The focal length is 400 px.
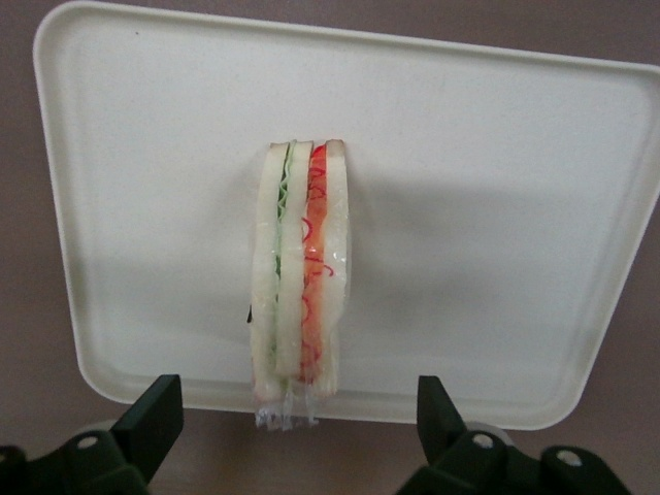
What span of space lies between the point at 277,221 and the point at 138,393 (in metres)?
0.20

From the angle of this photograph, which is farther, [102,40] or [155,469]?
[102,40]

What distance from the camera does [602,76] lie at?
233mm

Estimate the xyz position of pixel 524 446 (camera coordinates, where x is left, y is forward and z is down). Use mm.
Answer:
(-159, 331, 161)

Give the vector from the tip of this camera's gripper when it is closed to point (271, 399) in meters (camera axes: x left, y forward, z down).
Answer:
(0.018, 0.032, 0.020)

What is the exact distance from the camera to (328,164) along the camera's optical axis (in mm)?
214

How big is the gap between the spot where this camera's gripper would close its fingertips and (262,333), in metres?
0.04

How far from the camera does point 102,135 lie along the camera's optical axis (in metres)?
0.24

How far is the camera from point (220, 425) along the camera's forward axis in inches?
12.73

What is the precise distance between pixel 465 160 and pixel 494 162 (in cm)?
1.8

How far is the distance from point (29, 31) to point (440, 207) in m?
0.26

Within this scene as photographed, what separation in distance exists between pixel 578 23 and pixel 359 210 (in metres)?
0.16

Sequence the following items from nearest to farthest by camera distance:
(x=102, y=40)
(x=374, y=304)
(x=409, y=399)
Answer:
(x=102, y=40)
(x=374, y=304)
(x=409, y=399)

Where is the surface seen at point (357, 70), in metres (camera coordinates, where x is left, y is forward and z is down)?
(-0.014, 0.232, -0.106)

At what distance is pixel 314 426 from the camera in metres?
0.32

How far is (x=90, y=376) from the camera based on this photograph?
29.5cm

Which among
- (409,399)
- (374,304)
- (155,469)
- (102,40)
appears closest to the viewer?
(155,469)

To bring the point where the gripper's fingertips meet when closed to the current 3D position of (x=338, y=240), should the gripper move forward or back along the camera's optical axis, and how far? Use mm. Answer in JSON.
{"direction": "forward", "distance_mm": 34}

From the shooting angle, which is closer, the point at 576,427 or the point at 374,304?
the point at 374,304

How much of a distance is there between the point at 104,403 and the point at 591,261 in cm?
37.8

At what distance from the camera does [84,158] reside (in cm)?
24.7

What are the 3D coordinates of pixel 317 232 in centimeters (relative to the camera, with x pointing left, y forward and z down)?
(0.8, 19.7, -1.0)

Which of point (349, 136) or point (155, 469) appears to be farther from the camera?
point (349, 136)

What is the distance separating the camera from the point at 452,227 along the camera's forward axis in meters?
0.26

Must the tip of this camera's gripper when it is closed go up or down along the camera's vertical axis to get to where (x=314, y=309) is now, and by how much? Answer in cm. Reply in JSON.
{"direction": "up", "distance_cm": 2.5}

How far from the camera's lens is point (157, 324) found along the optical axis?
0.946 feet

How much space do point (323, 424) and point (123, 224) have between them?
0.21 meters
